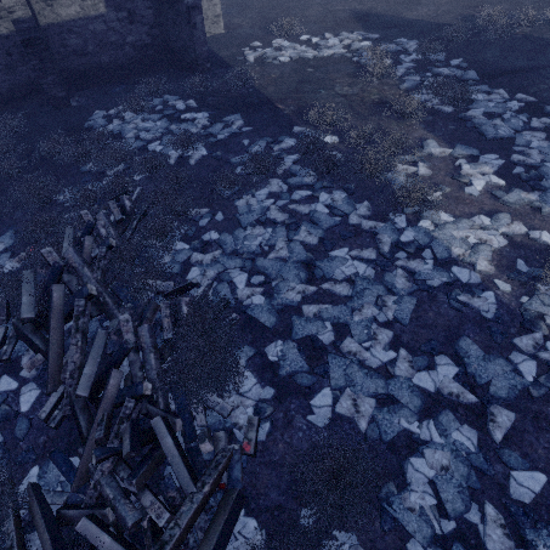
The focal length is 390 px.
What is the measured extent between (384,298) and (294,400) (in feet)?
7.92

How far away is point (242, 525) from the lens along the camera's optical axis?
4754 mm

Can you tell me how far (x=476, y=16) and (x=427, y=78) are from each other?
5114 mm

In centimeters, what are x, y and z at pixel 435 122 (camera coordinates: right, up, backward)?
(423, 411, -1080)

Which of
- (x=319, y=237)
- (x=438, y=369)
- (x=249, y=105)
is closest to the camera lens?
(x=438, y=369)

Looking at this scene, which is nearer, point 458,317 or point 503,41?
point 458,317

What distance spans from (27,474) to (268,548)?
3.49 m

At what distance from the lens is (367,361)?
20.3 feet

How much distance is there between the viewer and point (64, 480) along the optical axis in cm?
509

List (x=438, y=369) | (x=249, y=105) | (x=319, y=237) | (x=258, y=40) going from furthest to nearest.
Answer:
(x=258, y=40)
(x=249, y=105)
(x=319, y=237)
(x=438, y=369)

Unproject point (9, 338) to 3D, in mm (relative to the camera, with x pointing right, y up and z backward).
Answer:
(-4762, -1123, -6549)

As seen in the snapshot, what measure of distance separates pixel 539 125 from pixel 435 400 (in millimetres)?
8218

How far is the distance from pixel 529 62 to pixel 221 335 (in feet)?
43.5

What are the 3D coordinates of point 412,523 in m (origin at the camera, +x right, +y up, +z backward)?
(1.58, -2.92, -4.75)

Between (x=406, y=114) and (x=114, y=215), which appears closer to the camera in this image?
(x=114, y=215)

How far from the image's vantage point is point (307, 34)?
15.8 meters

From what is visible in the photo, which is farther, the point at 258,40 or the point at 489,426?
the point at 258,40

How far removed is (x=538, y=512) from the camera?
16.1 feet

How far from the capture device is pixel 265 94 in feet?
41.2

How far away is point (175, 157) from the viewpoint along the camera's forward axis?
10.2 meters

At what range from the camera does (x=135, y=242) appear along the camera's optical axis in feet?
26.2

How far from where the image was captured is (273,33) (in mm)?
15820

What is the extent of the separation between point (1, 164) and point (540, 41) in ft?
57.4
